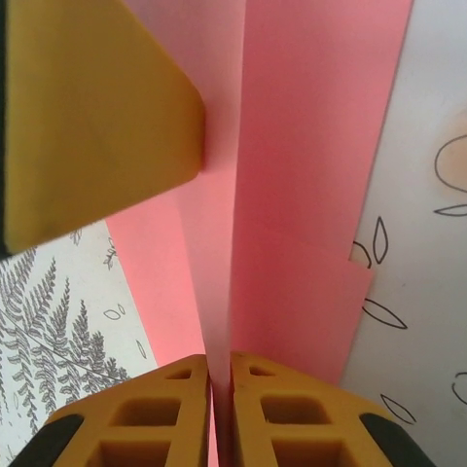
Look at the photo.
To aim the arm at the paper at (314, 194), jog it 0.8 inches to the right and 1.6 inches up.
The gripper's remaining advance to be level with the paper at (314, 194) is 0.5 inches.
